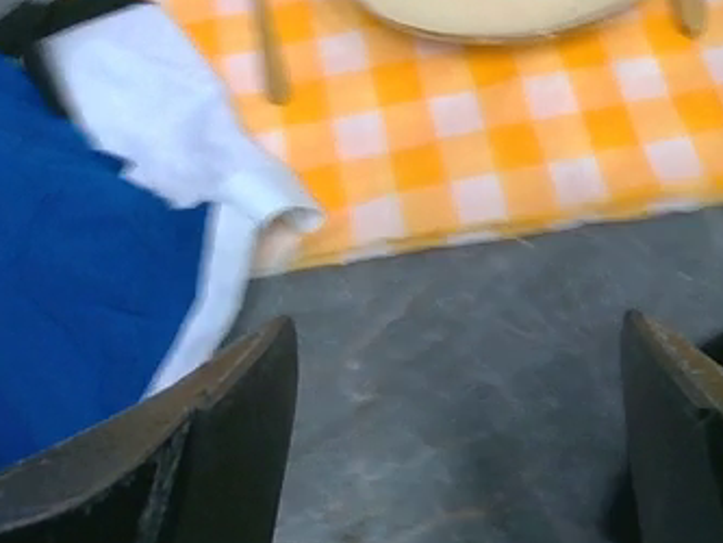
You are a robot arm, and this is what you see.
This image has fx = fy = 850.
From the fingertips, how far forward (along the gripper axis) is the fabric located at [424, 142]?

0.228 metres

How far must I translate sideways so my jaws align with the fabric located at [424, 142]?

0.020 metres left

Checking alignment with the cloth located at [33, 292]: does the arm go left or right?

left

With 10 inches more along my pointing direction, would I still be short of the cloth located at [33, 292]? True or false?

false

